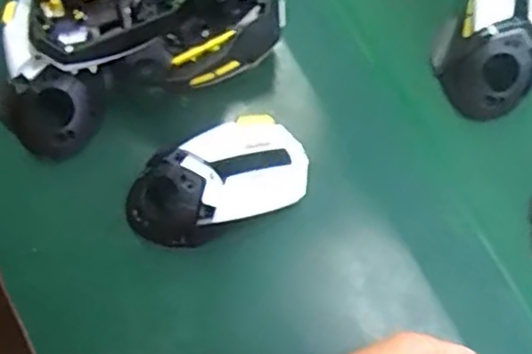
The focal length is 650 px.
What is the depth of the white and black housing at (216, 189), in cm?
43.5
